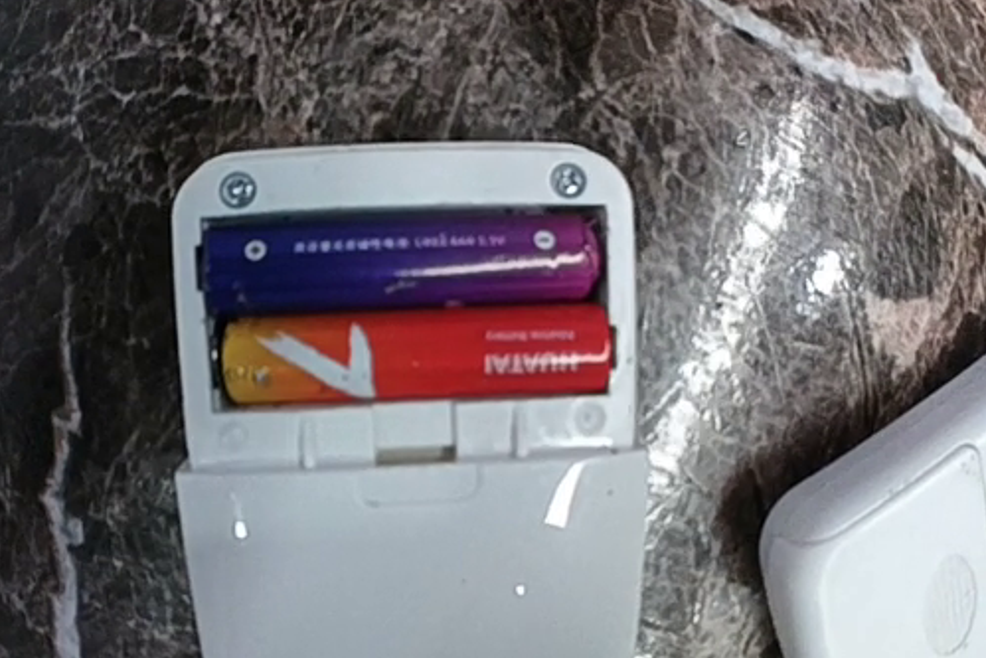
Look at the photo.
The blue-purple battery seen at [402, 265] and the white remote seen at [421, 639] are 0.043m apart.
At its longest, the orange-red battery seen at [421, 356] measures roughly 0.043m.
